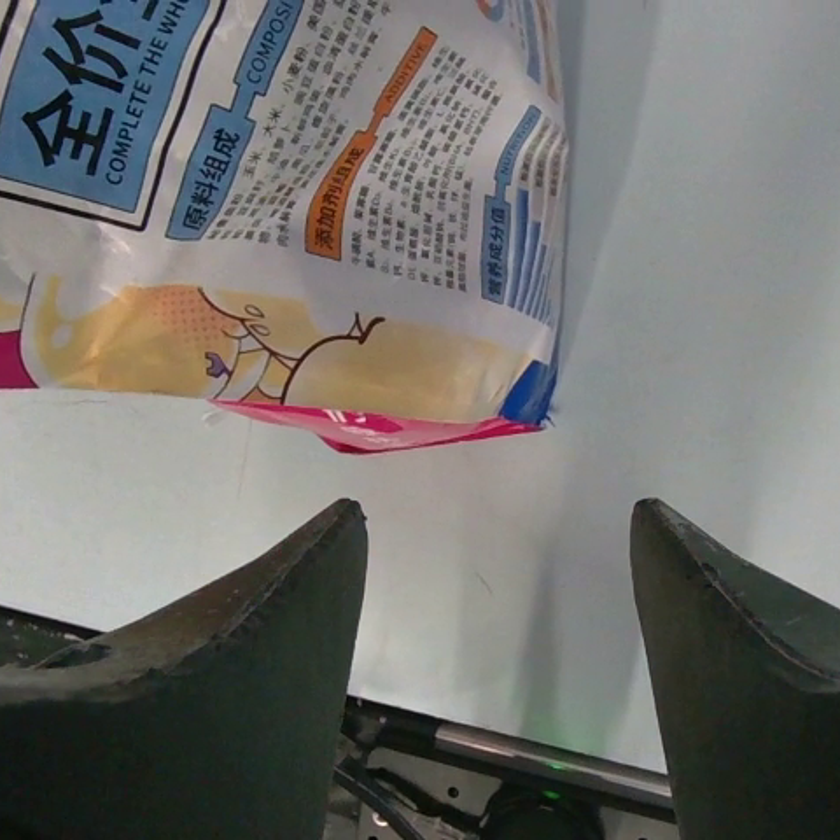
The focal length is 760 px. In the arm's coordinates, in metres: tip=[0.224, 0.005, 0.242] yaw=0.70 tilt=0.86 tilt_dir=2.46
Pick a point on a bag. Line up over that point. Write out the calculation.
Bag: pixel (210, 200)
Going straight down, the gripper lands at: (604, 437)
Offset right in the image ≈ -0.070 m
Offset up in the image ≈ 0.068 m
Image right, in the arm's axes = (cos(yaw), sin(yaw)) = (cos(0.70), sin(0.70)) = (0.765, 0.644)
Image up, in the arm's axes = (-sin(yaw), cos(yaw)) = (-0.644, 0.765)
Move = offset right × image right + offset up × image up = -0.070 × (0.765, 0.644) + 0.068 × (-0.644, 0.765) = (-0.097, 0.007) m
Goal = tip + move = (0.224, 0.005) + (-0.097, 0.007) = (0.127, 0.012) m
Distance to move = √((-0.097)² + 0.007²) = 0.097 m
Lined up before the move (within 0.02 m)? 0.097 ≥ 0.02, so no
